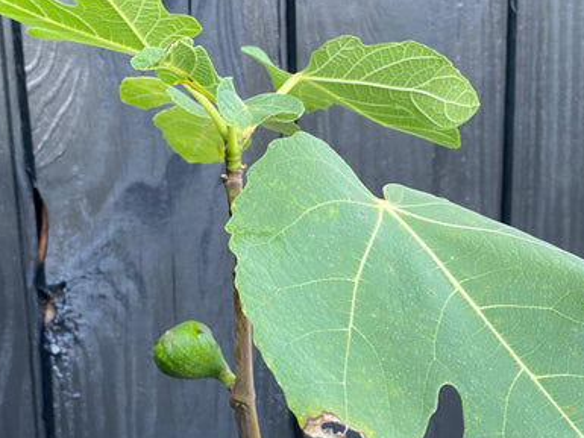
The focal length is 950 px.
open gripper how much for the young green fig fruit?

Close to 2.4cm.

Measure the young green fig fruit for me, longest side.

Somewhere around 3.5cm.

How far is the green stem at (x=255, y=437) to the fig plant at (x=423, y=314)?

~8.4cm

